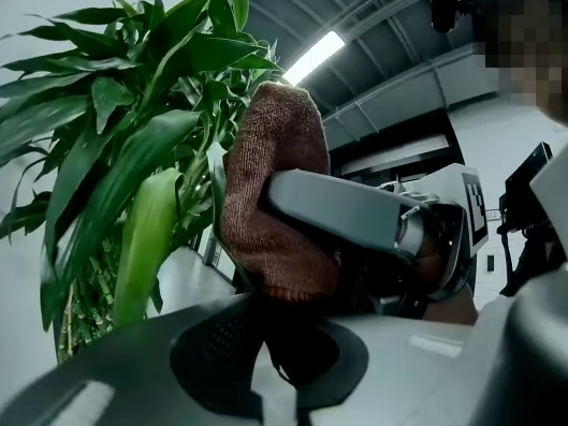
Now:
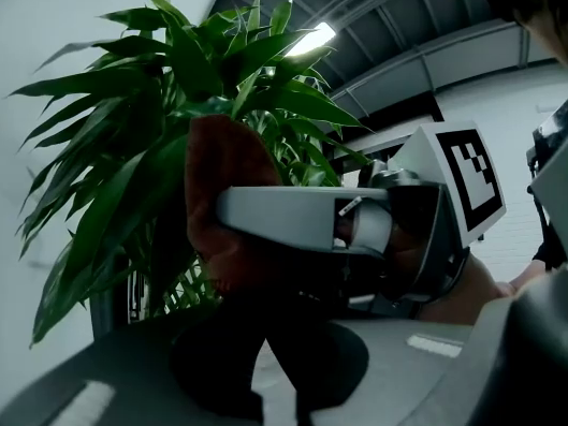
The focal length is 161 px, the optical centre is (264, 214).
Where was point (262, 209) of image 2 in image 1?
moved
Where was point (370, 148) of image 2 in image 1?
[380, 165]
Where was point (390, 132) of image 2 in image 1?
[401, 150]
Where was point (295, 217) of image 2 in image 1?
moved
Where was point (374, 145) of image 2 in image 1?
[384, 162]
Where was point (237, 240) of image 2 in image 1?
moved
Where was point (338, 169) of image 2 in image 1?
hidden
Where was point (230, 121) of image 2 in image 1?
moved
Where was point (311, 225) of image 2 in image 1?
moved
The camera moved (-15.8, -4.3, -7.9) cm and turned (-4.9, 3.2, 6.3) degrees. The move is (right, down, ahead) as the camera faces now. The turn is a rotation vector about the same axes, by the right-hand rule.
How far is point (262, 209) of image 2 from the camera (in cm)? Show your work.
Same point in image 1: it moved, so can't triangulate
Estimated depth ≈ 10.4 cm
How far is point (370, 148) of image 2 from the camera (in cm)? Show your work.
Same point in image 1: (380, 165)
Lens distortion: too large to triangulate
Estimated depth ≈ 211.1 cm
